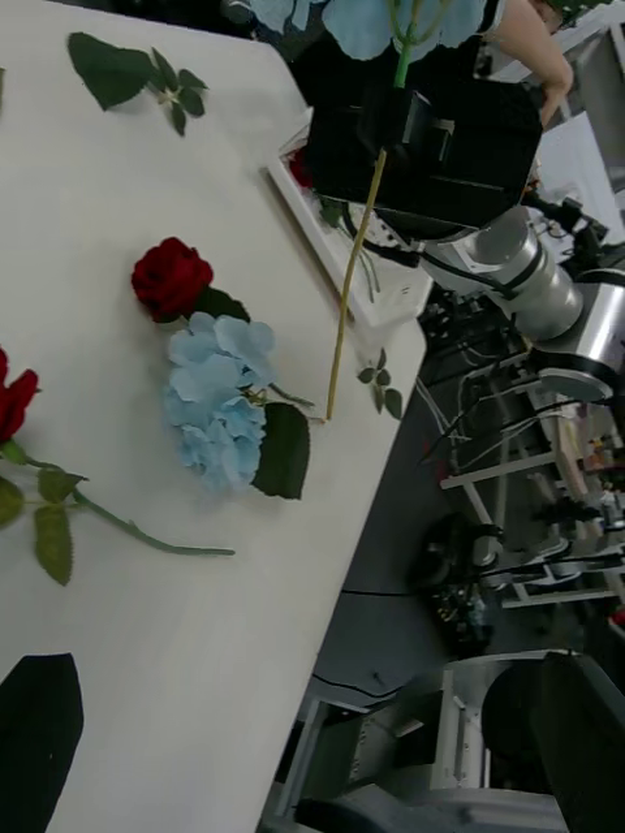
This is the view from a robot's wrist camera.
### How wide is the red bloom at (172, 279), for grasping purposes?
About 2.9 inches.

### distance from the red bloom at (172, 279) to the dark leaf at (285, 452)?
About 7.8 inches.

### Depth to the red bloom at (172, 279), please.
About 18.9 inches.

### please estimate depth for the dark leaf at (285, 452)
About 20.0 inches.

